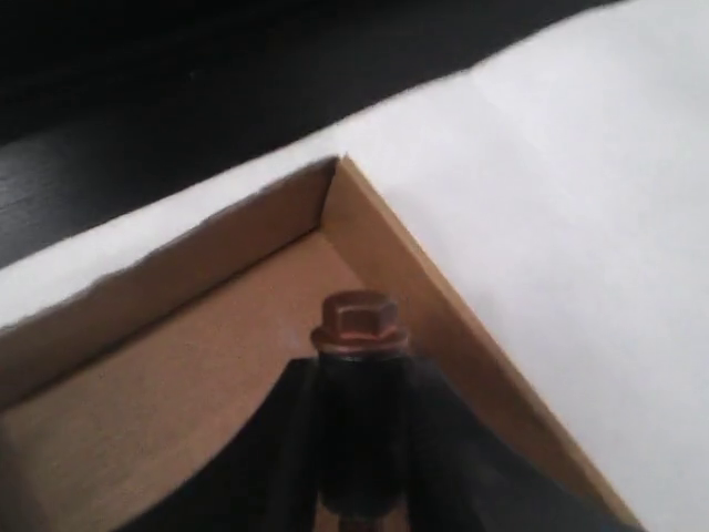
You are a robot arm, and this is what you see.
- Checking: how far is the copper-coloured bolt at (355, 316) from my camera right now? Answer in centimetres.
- Roughly 10.4 cm
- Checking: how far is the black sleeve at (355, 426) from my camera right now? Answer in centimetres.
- Roughly 10.1 cm
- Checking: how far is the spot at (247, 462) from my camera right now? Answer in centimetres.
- Roughly 7.6 cm
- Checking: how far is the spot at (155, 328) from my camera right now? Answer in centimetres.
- Roughly 20.9 cm
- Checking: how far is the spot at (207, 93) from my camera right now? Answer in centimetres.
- Roughly 26.0 cm
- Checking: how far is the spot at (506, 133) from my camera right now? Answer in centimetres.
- Roughly 27.2 cm
